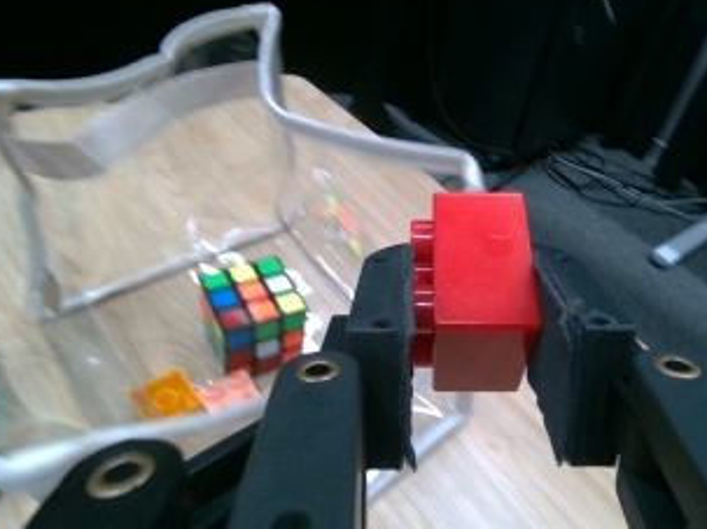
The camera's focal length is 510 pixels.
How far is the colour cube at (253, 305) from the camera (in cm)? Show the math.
Real size ≈ 7.5 cm
Edge pixels: (243, 263), (269, 369)
Apparent size = √((269 − 243)² + (369 − 263)²) = 109 px
Depth = focal length × real size ÷ apparent size = 510 × 7.5 ÷ 109 = 35.1 cm
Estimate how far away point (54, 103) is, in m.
0.216
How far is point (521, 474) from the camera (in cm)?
33.6
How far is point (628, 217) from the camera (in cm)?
179.0
